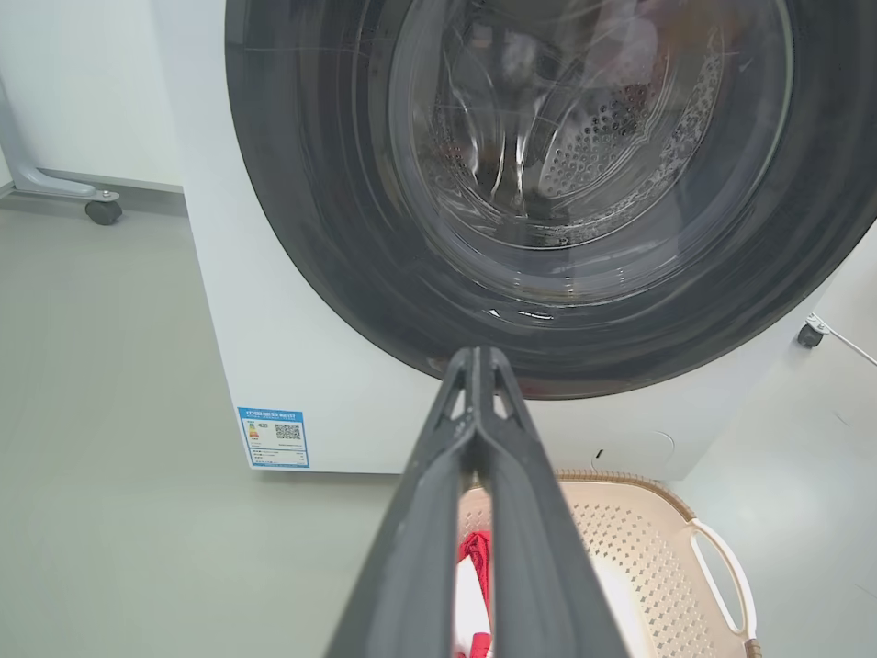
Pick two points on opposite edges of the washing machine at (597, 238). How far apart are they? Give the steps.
Actual size ~ 57.0 cm
Edges: (194, 238), (860, 238)
Size in pixels = 860 - 194 = 666 px
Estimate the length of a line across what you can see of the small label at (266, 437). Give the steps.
Actual size ~ 7.4 cm
Edges: (244, 437), (305, 437)
Size in pixels = 305 - 244 = 61 px
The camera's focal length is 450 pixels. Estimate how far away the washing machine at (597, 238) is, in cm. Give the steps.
Distance from the camera = focal length * actual size / size in pixels = 450 * 57.0 / 666 = 38.5 cm
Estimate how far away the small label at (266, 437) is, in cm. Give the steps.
Distance from the camera = focal length * actual size / size in pixels = 450 * 7.4 / 61 = 54.6 cm
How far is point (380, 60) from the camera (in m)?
0.294
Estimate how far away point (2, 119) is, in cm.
84.0
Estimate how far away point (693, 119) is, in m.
0.361
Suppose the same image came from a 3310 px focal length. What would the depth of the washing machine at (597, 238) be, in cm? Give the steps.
Distance from the camera = focal length * actual size / size in pixels = 3310 * 57.0 / 666 = 283.3 cm
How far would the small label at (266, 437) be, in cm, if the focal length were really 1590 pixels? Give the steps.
Distance from the camera = focal length * actual size / size in pixels = 1590 * 7.4 / 61 = 192.9 cm
